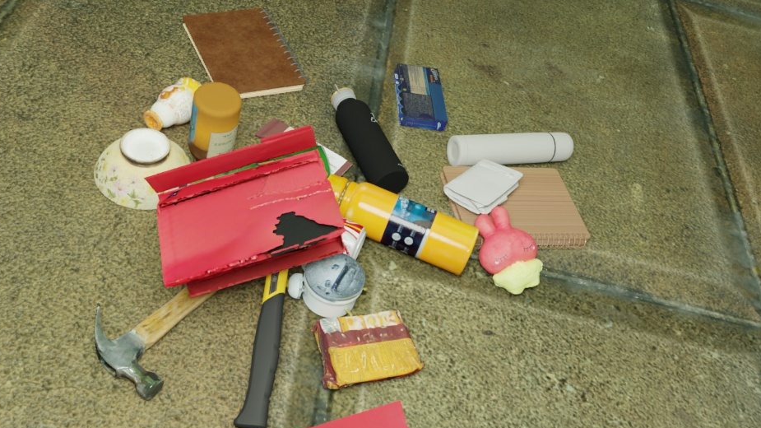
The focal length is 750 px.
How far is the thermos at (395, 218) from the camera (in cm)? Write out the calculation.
Edges: (329, 180), (476, 241)
Real size parallel to the image plane ≈ 23.7 cm
Apparent size = √((476 - 329)² + (241 - 180)²) = 159 px
Distance = focal length × real size / apparent size = 750 × 23.7 / 159 = 111.8 cm
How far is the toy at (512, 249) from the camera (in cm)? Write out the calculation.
Edges: (481, 214), (520, 293)
Real size parallel to the image plane ≈ 13.1 cm
Apparent size = √((520 - 481)² + (293 - 214)²) = 88 px
Distance = focal length × real size / apparent size = 750 × 13.1 / 88 = 111.6 cm
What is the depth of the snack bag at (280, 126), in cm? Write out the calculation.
Edges: (263, 126), (349, 168)
Real size parallel to the image plane ≈ 15.6 cm
Apparent size = √((349 - 263)² + (168 - 126)²) = 96 px
Distance = focal length × real size / apparent size = 750 × 15.6 / 96 = 121.9 cm
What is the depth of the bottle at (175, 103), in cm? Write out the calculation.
Edges: (195, 80), (156, 129)
Real size parallel to the image plane ≈ 10.0 cm
Apparent size = √((195 - 156)² + (129 - 80)²) = 63 px
Distance = focal length × real size / apparent size = 750 × 10.0 / 63 = 119.0 cm
